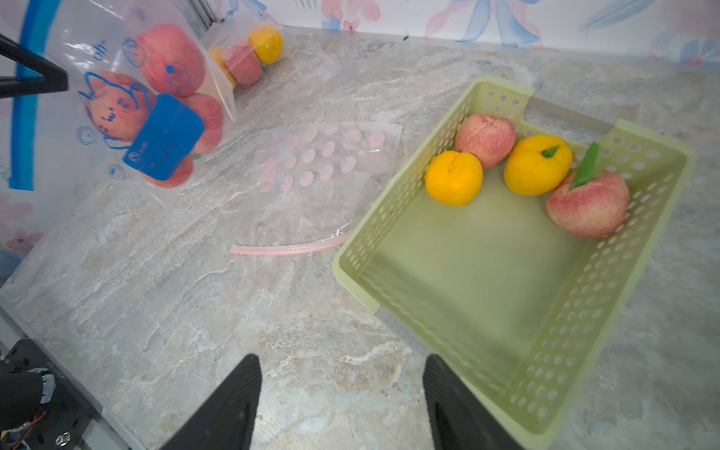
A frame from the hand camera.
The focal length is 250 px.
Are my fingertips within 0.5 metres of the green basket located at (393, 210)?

yes

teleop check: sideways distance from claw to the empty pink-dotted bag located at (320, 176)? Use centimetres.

left: 4.2 centimetres

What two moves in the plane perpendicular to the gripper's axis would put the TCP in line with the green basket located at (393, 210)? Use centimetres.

right: 6.1 centimetres / down: 4.0 centimetres

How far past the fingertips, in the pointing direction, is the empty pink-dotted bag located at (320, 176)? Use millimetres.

336 millimetres

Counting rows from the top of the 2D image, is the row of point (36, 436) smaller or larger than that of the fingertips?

larger

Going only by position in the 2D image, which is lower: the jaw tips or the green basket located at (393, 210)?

the jaw tips

